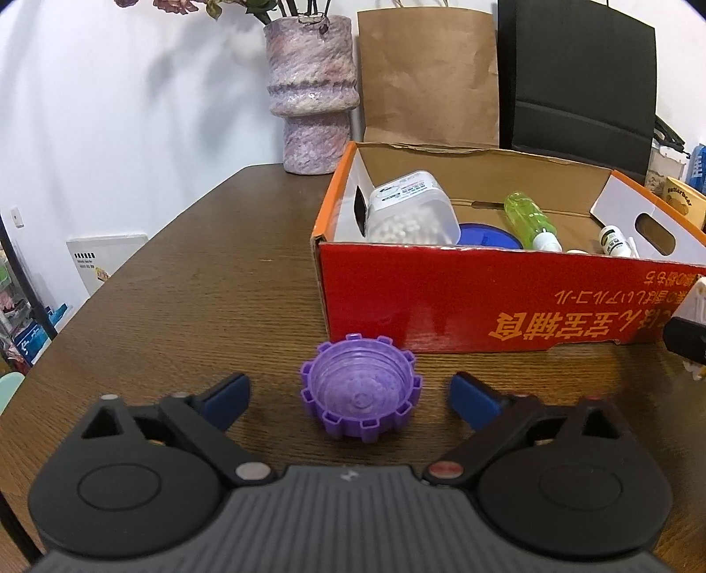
Could you tell me how far apart the spot at [151, 355] and the spot at [254, 264] really are? Give it in cm. Answer in a sentence.
=> I'd say 11.6 cm.
Is the spot at [276, 263] further away from the camera than the spot at [411, 293]? Return a boolean.
=> true
Is it more than 9 cm from the camera to the spot at [151, 355]? Return a boolean.
=> true
